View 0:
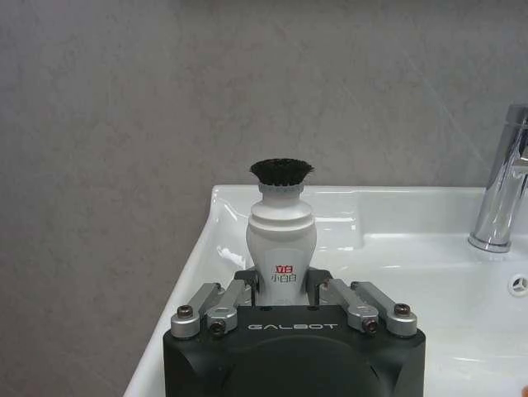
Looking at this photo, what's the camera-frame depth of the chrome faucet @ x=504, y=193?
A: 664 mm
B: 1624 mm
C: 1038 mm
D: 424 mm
D
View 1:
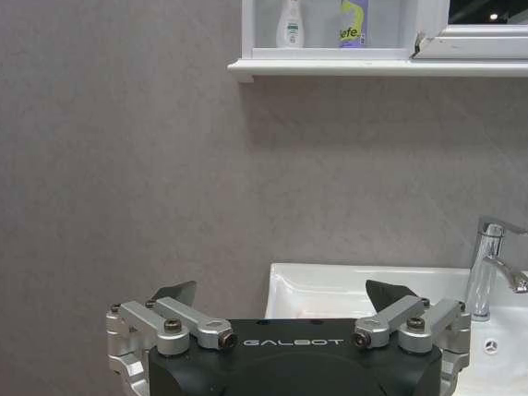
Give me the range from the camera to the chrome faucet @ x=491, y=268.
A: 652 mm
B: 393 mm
A
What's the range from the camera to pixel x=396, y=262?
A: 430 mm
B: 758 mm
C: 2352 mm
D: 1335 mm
B
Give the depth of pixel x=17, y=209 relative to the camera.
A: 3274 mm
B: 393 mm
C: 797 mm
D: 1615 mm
C
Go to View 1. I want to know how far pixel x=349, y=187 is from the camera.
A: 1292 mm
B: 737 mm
B
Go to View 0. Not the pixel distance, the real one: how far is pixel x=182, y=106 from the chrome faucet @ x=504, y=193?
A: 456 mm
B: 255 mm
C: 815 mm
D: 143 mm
A
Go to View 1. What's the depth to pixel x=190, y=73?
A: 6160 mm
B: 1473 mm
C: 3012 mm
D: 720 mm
D
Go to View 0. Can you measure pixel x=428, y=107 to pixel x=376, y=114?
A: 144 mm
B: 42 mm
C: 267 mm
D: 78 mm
D
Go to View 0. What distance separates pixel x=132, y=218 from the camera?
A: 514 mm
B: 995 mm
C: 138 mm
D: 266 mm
A
